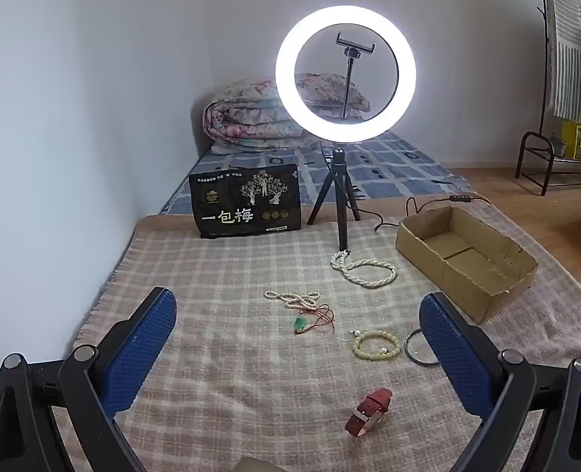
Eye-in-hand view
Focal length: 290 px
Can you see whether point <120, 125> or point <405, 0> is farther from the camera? Point <405, 0>.
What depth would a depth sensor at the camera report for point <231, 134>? About 1194 millimetres.
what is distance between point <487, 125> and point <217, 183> About 2040 millimetres.
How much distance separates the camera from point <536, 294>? About 400 millimetres.
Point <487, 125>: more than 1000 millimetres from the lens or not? Yes.
